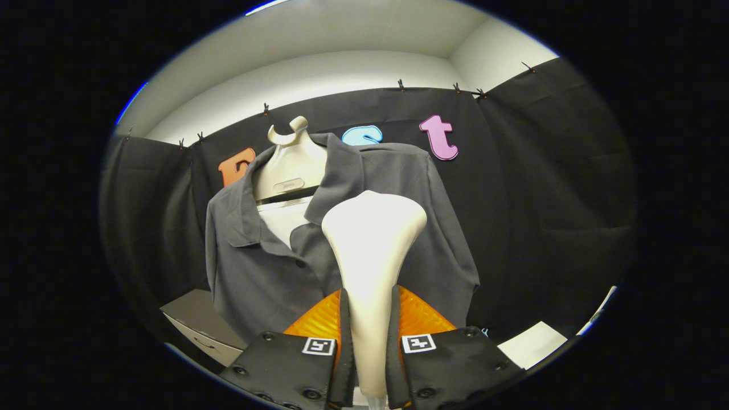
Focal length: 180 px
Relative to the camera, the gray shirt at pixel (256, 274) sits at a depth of 21.8 centimeters.
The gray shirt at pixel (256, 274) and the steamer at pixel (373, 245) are 20.3 centimeters apart.
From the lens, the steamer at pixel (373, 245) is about 14.4 centimeters away.
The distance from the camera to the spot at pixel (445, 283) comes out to 21.3 centimeters.
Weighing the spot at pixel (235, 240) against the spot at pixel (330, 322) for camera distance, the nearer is the spot at pixel (330, 322).
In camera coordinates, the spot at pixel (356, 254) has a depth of 14.1 centimeters.
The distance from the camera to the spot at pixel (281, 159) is 26.1 centimeters.
